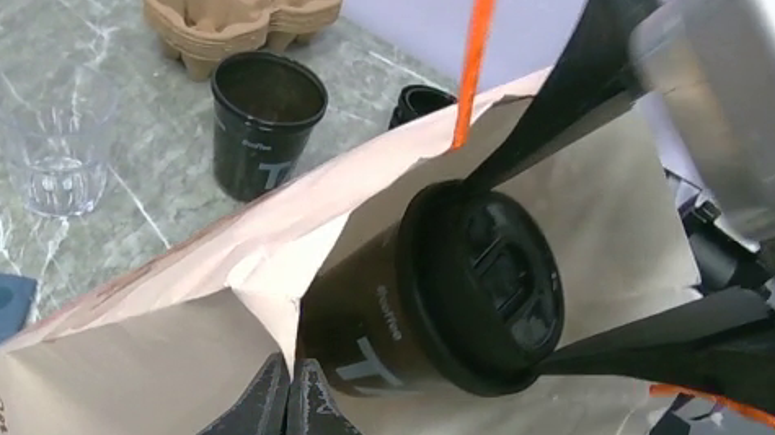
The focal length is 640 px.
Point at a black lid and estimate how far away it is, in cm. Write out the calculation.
Position in the image: (480, 285)
Opposite edges: (436, 185), (525, 385)
Span in pixels = √((525 − 436)² + (385 − 185)²) = 219 px
True span ≈ 8.4 cm
Depth = focal length × true span ÷ span in pixels = 640 × 8.4 ÷ 219 = 24.5 cm
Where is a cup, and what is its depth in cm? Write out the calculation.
Position in the image: (270, 101)
Opposite edges: (216, 127), (315, 123)
Span in pixels = √((315 − 216)² + (127 − 123)²) = 99 px
True span ≈ 7.5 cm
Depth = focal length × true span ÷ span in pixels = 640 × 7.5 ÷ 99 = 48.5 cm
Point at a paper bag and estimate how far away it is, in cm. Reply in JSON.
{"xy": [115, 382], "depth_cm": 19.3}
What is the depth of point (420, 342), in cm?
23.7
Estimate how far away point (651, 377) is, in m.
0.20
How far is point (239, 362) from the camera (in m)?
0.16
